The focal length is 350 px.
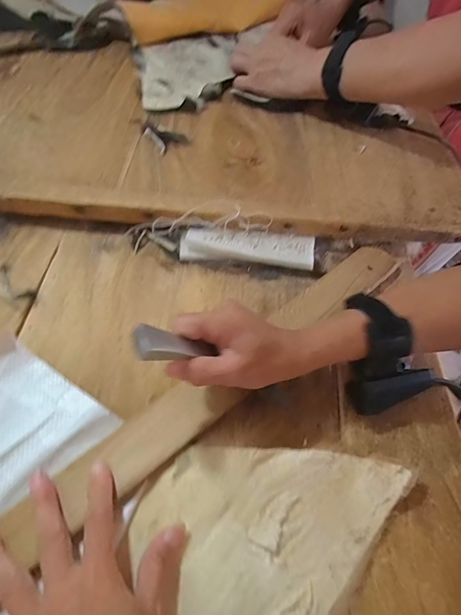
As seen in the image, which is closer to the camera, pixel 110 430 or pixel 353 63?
pixel 110 430

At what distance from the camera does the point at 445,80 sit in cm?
37.0

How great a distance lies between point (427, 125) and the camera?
514 mm

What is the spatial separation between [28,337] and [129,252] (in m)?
0.138

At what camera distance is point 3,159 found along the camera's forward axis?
425 millimetres

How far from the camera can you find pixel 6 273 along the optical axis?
0.378m

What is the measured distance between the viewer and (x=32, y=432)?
28.6 cm

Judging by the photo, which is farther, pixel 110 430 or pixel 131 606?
pixel 110 430

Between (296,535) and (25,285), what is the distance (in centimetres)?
35.1

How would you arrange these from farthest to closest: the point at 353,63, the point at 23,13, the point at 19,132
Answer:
the point at 23,13
the point at 19,132
the point at 353,63

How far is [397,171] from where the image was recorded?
456 millimetres

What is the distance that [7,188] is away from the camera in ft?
1.298

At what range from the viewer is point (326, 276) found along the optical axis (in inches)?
15.49

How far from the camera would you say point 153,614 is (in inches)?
8.21

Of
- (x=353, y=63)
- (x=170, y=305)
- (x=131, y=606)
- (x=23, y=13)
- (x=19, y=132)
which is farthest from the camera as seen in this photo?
(x=23, y=13)

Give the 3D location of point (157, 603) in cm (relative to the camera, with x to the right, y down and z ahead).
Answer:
(-4.5, 18.1, 21.7)

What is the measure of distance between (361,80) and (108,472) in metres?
0.487

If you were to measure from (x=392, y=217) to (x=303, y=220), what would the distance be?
0.340 feet

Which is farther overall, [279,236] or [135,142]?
[135,142]

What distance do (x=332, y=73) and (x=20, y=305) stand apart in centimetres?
45.2

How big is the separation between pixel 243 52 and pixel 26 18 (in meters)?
0.436

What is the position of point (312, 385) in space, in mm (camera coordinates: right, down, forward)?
(78, 75, 338)

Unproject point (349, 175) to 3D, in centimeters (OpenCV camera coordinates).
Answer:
(14.9, -16.5, 44.4)
